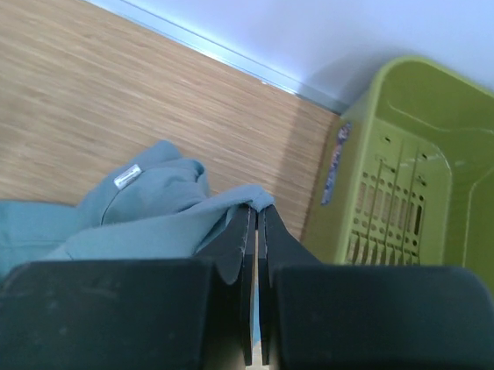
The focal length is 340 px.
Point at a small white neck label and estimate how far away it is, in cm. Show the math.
Location: (132, 173)
Edge pixels: (116, 185), (139, 168)
Apparent span = sqrt((139 - 116)**2 + (185 - 168)**2) = 29 px
Actual span ~ 3.5 cm
Distance = focal length * actual span / apparent span = 340 * 3.5 / 29 = 41.0 cm
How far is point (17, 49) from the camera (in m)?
0.454
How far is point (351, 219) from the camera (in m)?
0.355
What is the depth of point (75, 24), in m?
0.487
